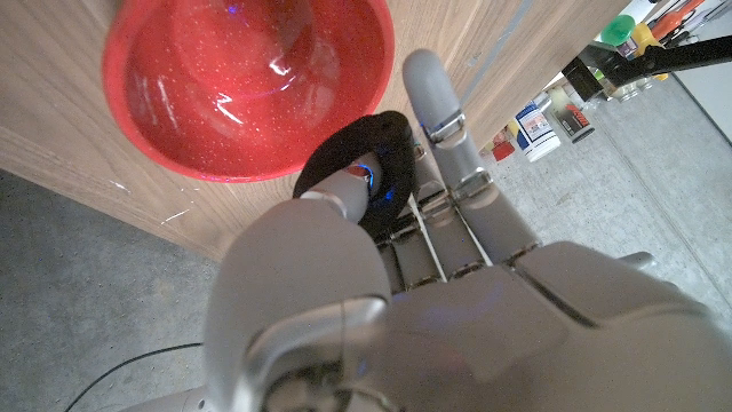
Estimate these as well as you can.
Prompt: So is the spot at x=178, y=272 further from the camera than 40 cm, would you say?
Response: Yes

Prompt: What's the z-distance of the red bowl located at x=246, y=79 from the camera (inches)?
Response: 7.6 in

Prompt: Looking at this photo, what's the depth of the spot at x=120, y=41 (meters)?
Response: 0.095 m

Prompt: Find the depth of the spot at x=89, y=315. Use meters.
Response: 0.702 m

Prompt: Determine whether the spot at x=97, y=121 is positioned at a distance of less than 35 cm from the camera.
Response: Yes

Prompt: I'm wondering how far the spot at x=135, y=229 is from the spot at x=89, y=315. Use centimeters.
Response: 23.5 cm

